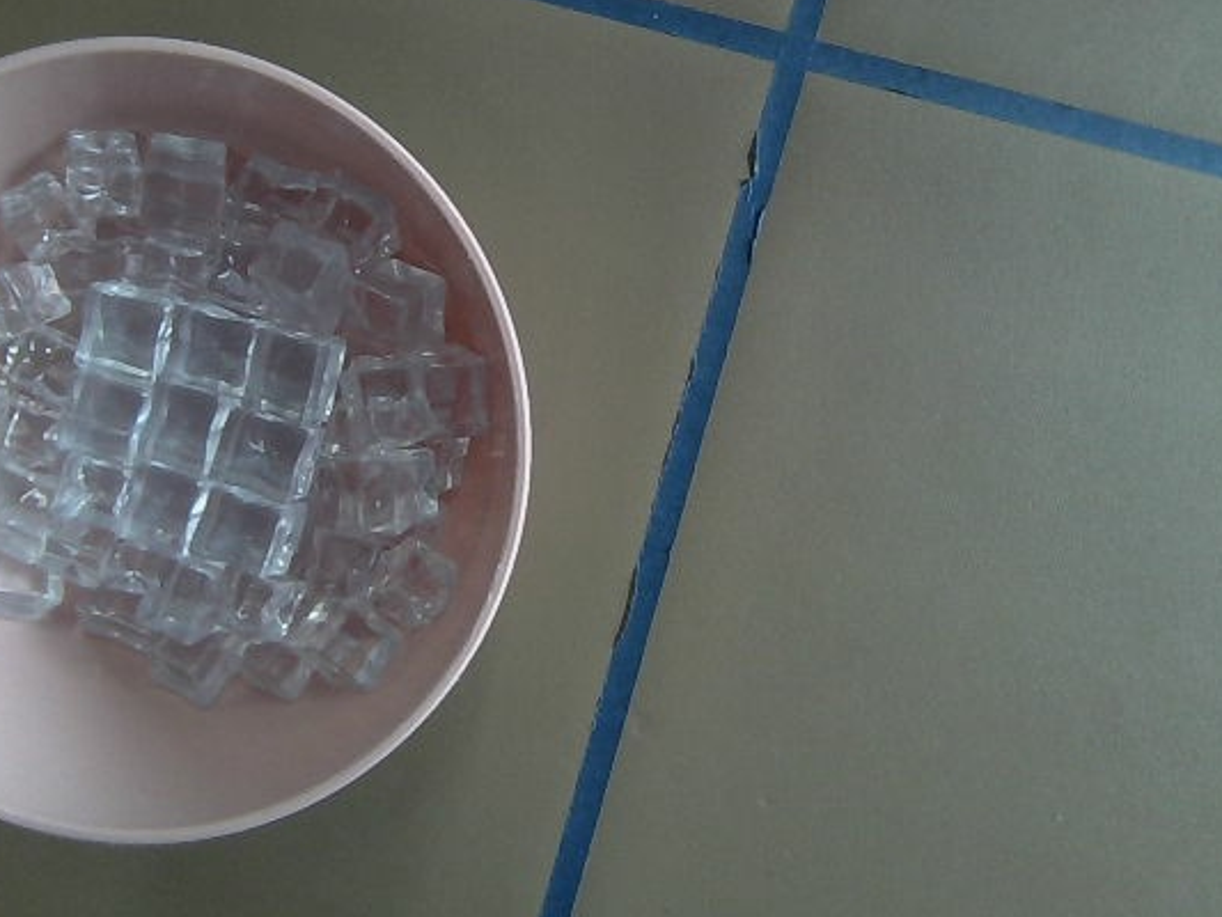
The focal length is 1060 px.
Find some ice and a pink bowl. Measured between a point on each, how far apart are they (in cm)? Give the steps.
Ice: at (8, 588), depth ≈ 31.6 cm
Pink bowl: at (33, 723), depth ≈ 30.3 cm
Offset across the image ≈ 3.9 cm
Depth offset = 31.6 - 30.3 = 1.3 cm
Straight-line distance = sqrt(offset across the image^2 + depth offset^2) = sqrt(3.9^2 + 1.3^2) = 4.1 cm
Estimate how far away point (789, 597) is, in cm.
35.2
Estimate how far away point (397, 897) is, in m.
0.36
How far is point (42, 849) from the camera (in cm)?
36.4
